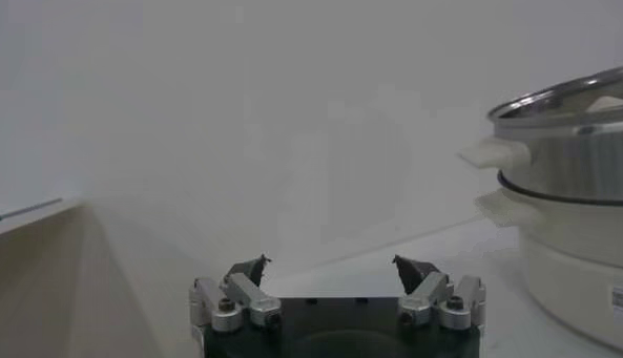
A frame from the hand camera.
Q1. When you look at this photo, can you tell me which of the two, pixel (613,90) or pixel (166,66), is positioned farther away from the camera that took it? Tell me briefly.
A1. Pixel (166,66) sits farther back.

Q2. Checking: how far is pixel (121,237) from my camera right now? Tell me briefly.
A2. Its depth is about 69.4cm.

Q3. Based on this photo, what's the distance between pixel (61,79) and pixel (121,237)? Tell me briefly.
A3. Estimated: 31.6cm.

